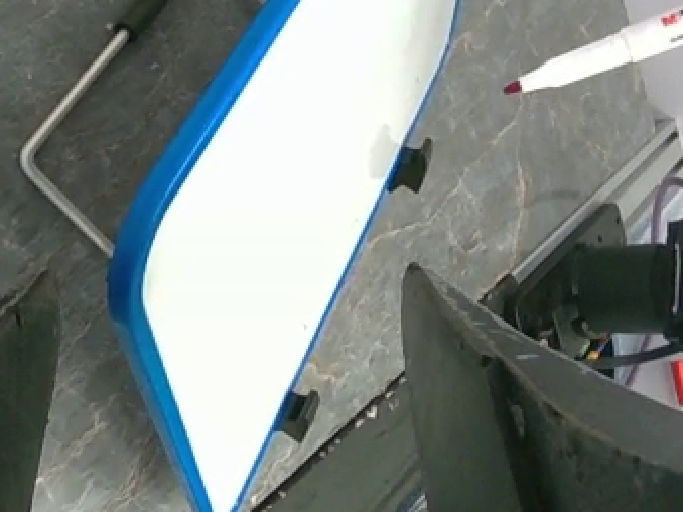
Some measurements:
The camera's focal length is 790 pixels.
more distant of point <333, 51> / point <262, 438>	Point <262, 438>.
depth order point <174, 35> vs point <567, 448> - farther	Point <174, 35>.
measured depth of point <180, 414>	7.8 in.
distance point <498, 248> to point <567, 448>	18.5 in.
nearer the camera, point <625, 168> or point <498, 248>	Point <498, 248>.
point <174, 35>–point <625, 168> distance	19.9 in.
